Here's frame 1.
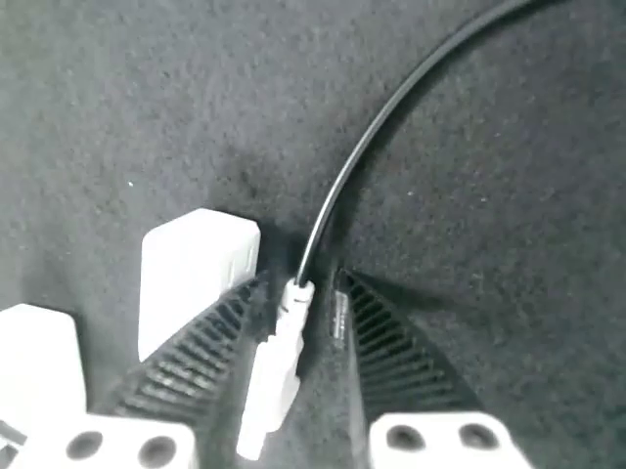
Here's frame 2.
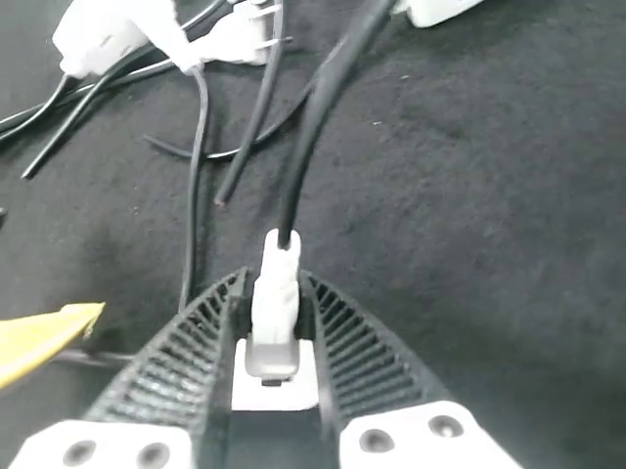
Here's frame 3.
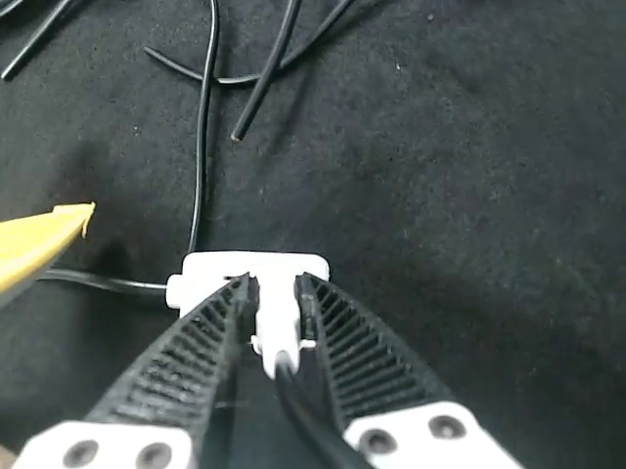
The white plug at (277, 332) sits 117 millimeters from the camera.
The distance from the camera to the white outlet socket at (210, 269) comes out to 138 millimeters.
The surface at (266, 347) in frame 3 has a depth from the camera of 117 millimeters.
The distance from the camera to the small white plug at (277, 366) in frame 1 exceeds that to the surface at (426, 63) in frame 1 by 21 millimeters.
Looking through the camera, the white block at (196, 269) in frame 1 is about 112 millimeters away.
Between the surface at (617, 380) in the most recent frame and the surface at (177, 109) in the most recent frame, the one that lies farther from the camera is the surface at (177, 109) in the most recent frame.
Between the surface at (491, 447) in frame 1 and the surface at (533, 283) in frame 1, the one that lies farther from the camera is the surface at (533, 283) in frame 1.
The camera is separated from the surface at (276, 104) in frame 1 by 120 millimeters.
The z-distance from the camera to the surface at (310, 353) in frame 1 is 137 millimeters.
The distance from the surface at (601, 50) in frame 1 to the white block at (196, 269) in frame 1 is 102 millimeters.
